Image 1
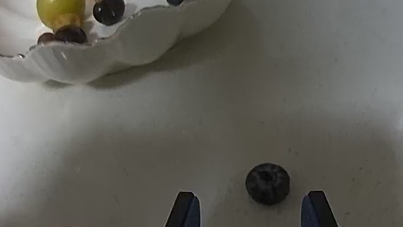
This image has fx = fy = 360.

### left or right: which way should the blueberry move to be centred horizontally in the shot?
left

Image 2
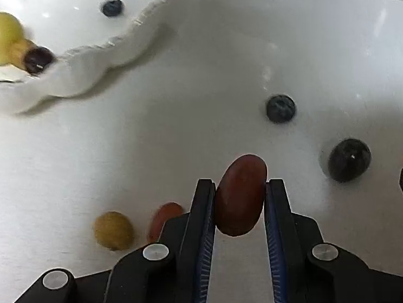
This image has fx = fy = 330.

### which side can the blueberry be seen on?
right

